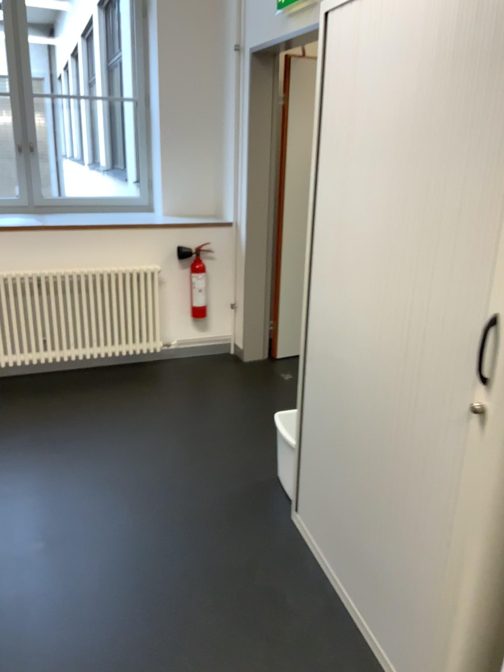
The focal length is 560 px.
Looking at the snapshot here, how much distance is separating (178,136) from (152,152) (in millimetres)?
255

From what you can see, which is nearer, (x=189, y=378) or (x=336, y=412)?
(x=336, y=412)

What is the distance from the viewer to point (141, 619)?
5.94 ft

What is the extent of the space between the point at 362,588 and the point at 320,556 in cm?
31

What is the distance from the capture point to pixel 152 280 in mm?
3705

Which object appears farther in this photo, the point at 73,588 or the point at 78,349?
the point at 78,349

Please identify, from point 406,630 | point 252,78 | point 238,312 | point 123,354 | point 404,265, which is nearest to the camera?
point 404,265

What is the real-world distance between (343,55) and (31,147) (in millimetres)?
3060

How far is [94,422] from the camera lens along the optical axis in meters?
3.08

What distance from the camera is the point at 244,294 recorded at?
4.00m

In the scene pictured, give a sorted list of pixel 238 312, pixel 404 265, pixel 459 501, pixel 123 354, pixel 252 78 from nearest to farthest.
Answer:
pixel 459 501 → pixel 404 265 → pixel 252 78 → pixel 123 354 → pixel 238 312

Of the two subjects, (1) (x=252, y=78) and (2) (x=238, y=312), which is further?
(2) (x=238, y=312)

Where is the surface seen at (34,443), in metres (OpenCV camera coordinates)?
(-1.10, 0.58, 2.85)

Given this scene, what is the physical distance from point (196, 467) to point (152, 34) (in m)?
3.08

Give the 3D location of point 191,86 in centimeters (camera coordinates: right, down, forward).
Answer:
(-42, -171, 399)

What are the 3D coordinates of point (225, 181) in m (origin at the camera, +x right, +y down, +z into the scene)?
(-0.18, -1.03, 3.95)

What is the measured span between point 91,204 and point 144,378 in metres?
1.46

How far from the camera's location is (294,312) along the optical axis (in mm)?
4148

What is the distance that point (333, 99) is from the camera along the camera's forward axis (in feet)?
5.45

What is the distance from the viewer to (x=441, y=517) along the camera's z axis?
1326mm

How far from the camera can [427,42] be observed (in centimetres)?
126

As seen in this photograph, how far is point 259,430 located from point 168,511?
2.75 feet

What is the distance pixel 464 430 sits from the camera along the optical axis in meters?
1.21
